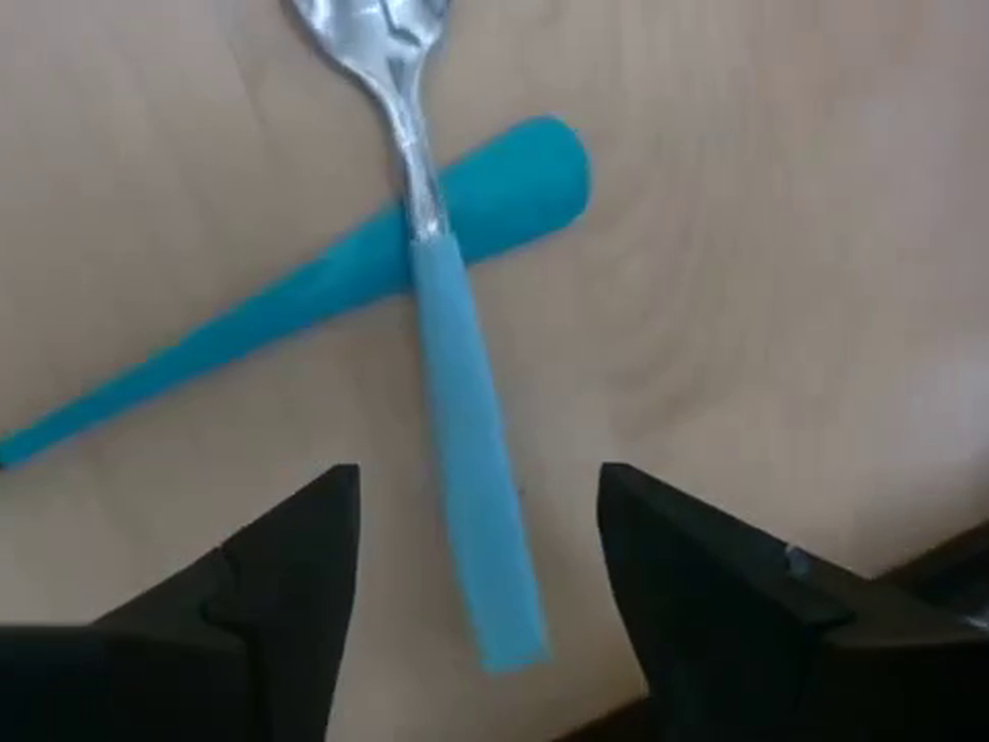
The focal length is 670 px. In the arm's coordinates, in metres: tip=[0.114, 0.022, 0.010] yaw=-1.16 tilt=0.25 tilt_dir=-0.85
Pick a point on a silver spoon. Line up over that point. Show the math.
Silver spoon: at (376, 34)
Where the gripper would land: (449, 449)
Error right in the image ≈ -0.012 m
Error up in the image ≈ 0.071 m
Image right, in the arm's axes = (cos(yaw), sin(yaw)) = (cos(-1.16), sin(-1.16)) = (0.399, -0.917)
Image up, in the arm's axes = (-sin(yaw), cos(yaw)) = (0.917, 0.399)
Move = error right * image right + error up * image up = -0.012 * (0.399, -0.917) + 0.071 * (0.917, 0.399) = (0.060, 0.039) m
Target = tip + move = (0.114, 0.022) + (0.060, 0.039) = (0.174, 0.061) m
Distance to move = sqrt(0.060^2 + 0.039^2) = 0.072 m
Already lined up (within 0.02 m)? 0.072 >= 0.02, so no
